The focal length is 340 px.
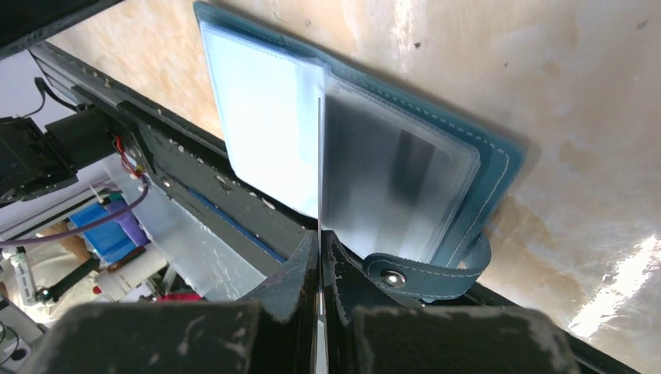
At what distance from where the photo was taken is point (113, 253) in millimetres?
959

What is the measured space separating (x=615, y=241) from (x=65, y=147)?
49.8 centimetres

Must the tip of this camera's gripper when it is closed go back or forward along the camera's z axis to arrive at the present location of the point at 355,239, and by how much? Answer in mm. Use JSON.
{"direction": "forward", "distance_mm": 36}

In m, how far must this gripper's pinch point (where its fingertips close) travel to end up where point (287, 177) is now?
0.048

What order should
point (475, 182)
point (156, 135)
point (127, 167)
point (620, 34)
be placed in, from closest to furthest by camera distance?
point (620, 34), point (475, 182), point (156, 135), point (127, 167)

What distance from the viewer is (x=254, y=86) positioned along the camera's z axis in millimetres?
157

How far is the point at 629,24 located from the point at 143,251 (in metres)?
1.048

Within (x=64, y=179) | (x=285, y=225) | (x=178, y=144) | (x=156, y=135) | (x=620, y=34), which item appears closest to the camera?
(x=620, y=34)

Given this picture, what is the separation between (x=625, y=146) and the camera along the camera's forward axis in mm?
82

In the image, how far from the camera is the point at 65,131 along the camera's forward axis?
0.395 metres

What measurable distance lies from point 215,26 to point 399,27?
0.095 metres

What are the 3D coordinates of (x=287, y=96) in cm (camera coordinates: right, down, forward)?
(-1.9, -4.1, 14.7)

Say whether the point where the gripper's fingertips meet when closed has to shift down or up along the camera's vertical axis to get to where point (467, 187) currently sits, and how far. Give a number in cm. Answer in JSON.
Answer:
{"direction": "up", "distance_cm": 2.1}

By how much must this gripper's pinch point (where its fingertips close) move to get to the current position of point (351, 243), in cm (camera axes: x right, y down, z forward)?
(1.5, 1.0, 4.1)

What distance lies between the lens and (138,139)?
1.250ft

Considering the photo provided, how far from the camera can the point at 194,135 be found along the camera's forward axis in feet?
0.948

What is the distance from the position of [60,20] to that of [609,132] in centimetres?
18.5

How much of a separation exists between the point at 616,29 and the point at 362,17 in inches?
2.71

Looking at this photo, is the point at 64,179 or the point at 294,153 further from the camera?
the point at 64,179

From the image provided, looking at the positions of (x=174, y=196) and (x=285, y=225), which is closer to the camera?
(x=285, y=225)

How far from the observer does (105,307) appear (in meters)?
0.033

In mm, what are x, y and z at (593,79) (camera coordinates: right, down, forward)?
(63, -26, 79)

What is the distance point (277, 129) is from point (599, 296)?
0.143 metres

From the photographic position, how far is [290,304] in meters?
0.072

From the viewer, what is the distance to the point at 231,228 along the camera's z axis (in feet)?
1.081

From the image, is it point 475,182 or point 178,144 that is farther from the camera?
point 178,144

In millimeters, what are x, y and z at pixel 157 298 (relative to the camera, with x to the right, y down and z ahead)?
(-1446, 909, 2794)
